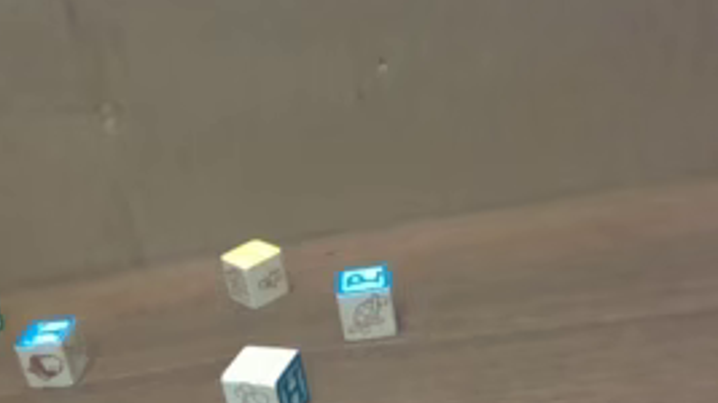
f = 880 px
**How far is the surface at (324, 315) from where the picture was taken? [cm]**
52.9 cm.

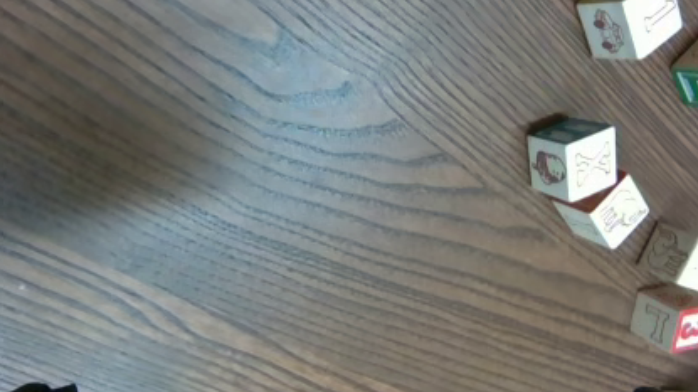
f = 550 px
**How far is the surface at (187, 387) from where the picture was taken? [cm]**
25.6 cm.

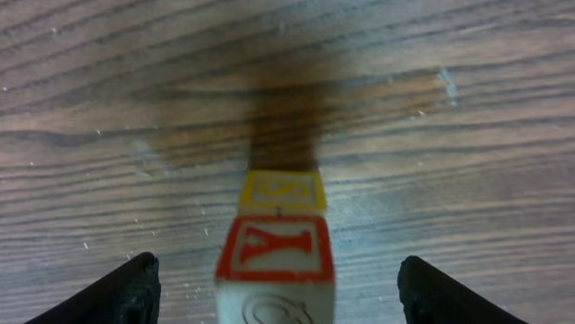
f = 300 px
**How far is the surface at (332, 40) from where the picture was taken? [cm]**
10.7 cm.

